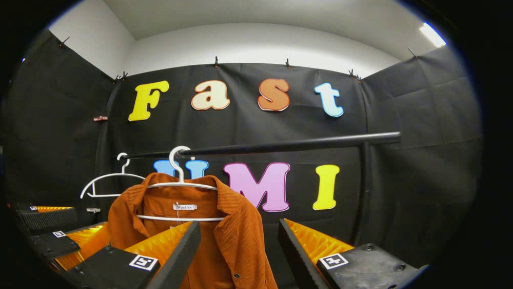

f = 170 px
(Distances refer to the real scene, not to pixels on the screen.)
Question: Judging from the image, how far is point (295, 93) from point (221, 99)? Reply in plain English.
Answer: As the crow flies, point (295, 93) to point (221, 99) is 19.3 in.

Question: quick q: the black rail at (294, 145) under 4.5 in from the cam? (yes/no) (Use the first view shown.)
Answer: No.

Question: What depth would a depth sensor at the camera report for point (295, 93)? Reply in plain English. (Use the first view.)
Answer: In camera coordinates, point (295, 93) has a depth of 41.2 in.

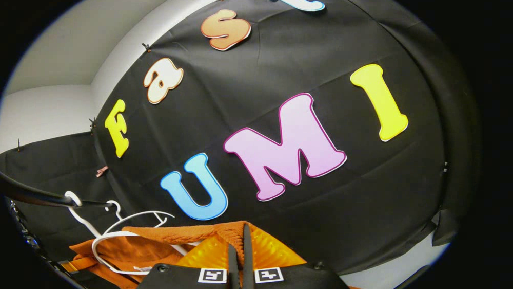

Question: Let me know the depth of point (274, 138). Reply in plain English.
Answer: The depth of point (274, 138) is 21.8 in.

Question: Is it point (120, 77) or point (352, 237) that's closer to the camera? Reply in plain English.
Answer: In this photo, of point (120, 77) and point (352, 237), the one closer to the camera is point (352, 237).

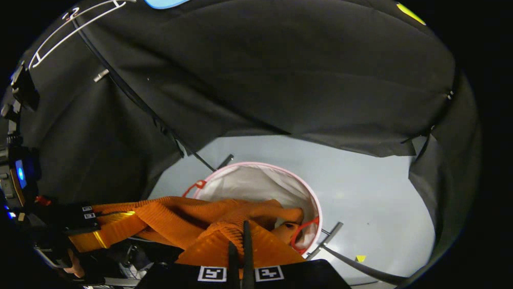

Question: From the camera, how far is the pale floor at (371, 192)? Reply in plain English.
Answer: The photo places the pale floor at (371, 192) at a depth of 27.2 in.

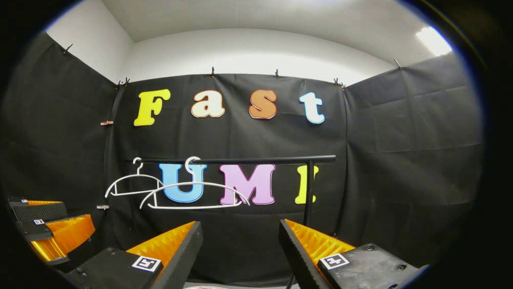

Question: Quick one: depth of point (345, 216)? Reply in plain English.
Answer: Looking through the camera, point (345, 216) is about 41.6 in away.

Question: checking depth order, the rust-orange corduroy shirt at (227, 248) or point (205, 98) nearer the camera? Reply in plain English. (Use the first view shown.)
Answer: Comparing the rust-orange corduroy shirt at (227, 248) with point (205, 98), the nearer to the camera is the rust-orange corduroy shirt at (227, 248).

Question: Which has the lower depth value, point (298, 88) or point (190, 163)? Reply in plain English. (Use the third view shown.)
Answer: When point (298, 88) and point (190, 163) are compared by distance to the camera, the closer is point (298, 88).

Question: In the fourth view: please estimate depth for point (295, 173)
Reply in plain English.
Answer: The z-distance from the camera to point (295, 173) is 43.6 in.

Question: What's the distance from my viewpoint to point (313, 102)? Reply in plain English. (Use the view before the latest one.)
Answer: From the lens, point (313, 102) is about 26.1 in away.

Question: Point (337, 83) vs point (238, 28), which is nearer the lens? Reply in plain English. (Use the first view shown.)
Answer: Checking point (337, 83) against point (238, 28), the one with less depth is point (337, 83).

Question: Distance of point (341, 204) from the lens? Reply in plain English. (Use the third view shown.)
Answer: The z-distance from the camera to point (341, 204) is 28.5 in.

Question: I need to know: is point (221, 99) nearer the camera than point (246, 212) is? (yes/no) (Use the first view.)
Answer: No.

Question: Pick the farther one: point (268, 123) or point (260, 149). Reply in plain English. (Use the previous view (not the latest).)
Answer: Out of point (268, 123) and point (260, 149), the one further from the camera is point (260, 149).

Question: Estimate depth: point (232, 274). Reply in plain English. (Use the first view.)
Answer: The distance between the lens and point (232, 274) is 13.2 in.

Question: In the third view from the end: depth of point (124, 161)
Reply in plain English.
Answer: The range from the camera to point (124, 161) is 28.8 in.

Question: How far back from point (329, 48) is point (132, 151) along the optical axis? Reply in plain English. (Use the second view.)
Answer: The offset in depth of point (132, 151) relative to point (329, 48) is 9.0 in.

